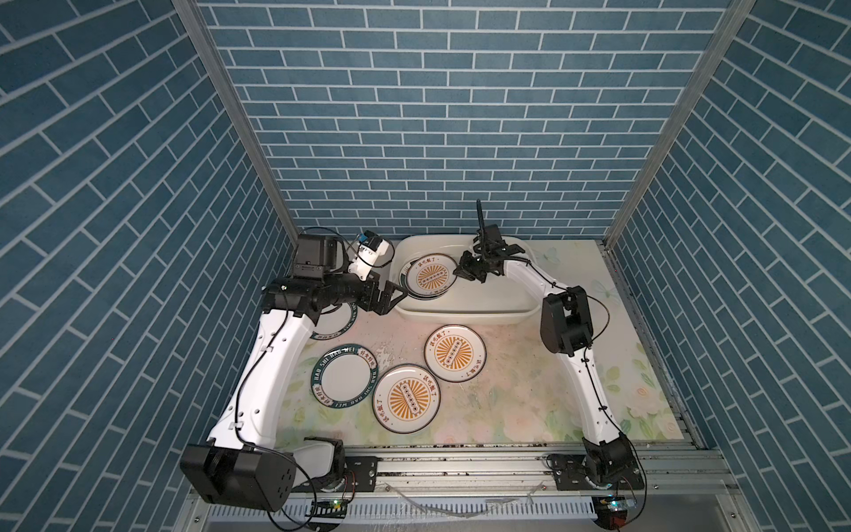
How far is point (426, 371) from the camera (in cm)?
89.5
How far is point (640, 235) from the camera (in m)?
1.09
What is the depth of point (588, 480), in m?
0.74
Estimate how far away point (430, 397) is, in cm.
86.3
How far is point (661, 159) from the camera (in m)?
0.98
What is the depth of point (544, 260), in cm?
119.5
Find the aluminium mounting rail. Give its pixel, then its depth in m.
(671, 471), 0.772 m
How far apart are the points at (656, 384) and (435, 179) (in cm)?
87.7
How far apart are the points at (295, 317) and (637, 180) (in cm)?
109.2
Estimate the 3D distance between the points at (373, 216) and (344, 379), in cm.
57.8
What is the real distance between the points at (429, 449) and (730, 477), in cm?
70.5
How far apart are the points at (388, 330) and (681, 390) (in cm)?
85.7
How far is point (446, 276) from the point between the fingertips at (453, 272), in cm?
2.9
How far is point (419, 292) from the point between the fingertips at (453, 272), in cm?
12.8
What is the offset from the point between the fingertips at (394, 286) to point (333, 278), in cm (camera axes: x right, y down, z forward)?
-9.2, -2.1, -13.0
